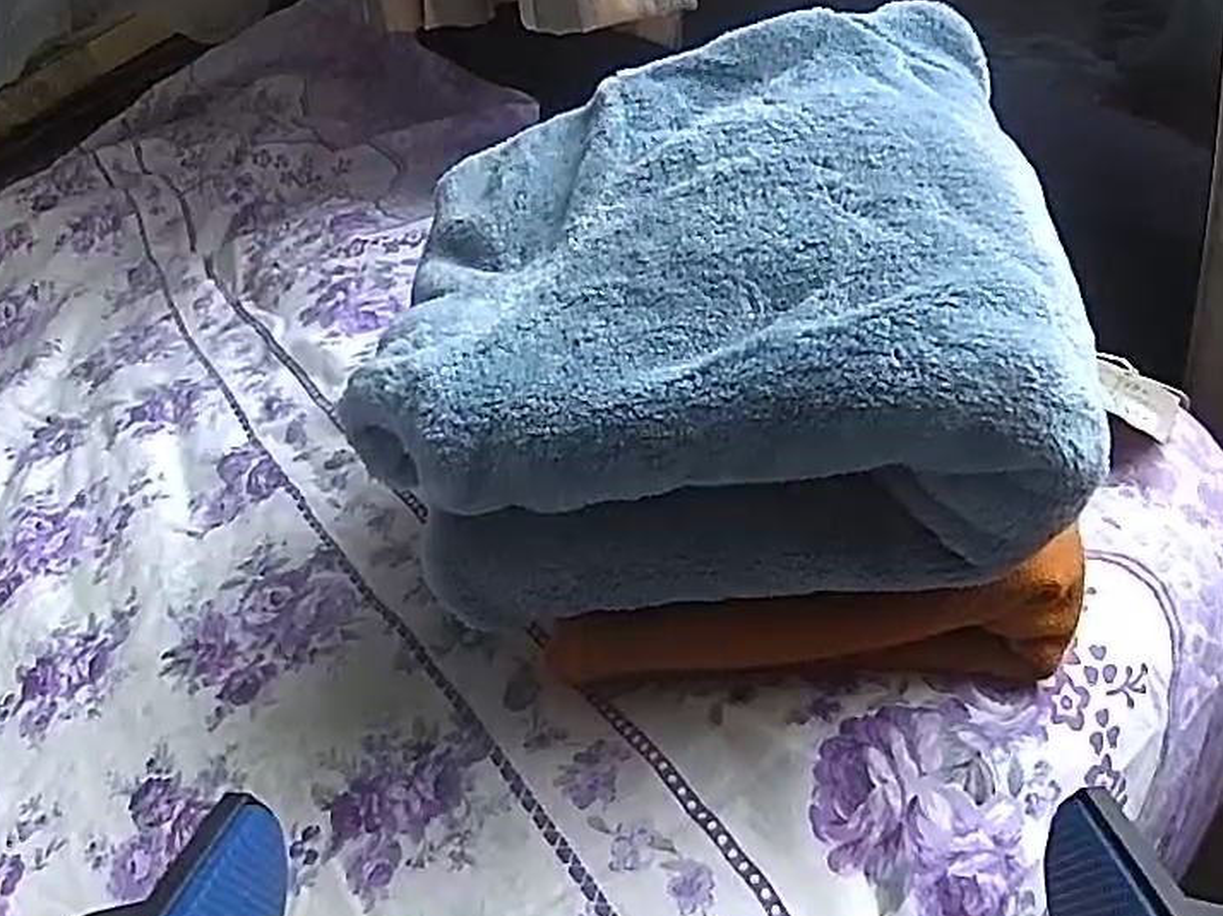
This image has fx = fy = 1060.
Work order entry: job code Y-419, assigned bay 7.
Determine the distance from the orange garment near (835, 630) to the blue garment near (751, 310). Answer in mm.
Answer: About 85 millimeters, straight-line.
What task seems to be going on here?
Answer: Folded fabric items seem to be getting stacked in a pile.
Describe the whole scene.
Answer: A fluffy light blue folded fabric item sits on top of an orange folded one, on a white cloth with a purple floral print. Two blue-padded gripper fingers show at the bottom corners. Bright light falls across the cloth, and the background is dark.
Is the breadth of the blue garment near (751, 310) smaller than 300 millimeters? Yes or no?
Answer: yes
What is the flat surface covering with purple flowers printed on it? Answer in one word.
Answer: Bedsheet
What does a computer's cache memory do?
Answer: It keeps frequently used data close to the processor so it can be reached faster.
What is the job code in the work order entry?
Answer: The job code is Y-419.
